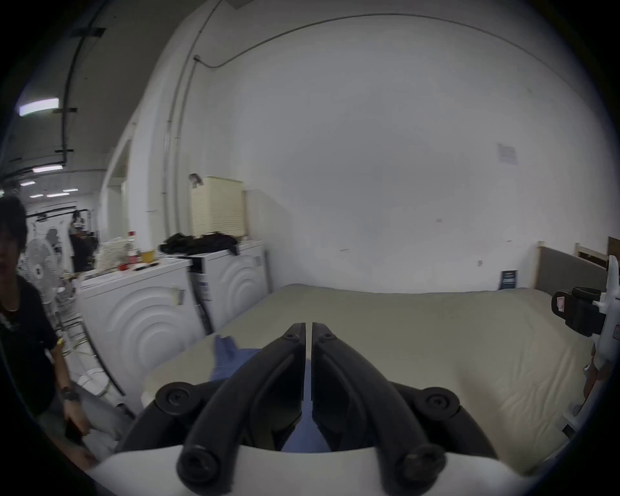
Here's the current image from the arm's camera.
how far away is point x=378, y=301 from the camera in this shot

I'd estimate 99.0 cm.

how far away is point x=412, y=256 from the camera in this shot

I'd estimate 107.6 cm.

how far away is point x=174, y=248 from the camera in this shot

I'd estimate 94.6 cm.

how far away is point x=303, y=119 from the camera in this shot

I'd estimate 117.6 cm.

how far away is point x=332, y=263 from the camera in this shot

I'd estimate 129.3 cm.

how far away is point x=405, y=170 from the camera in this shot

I'd estimate 100.2 cm.

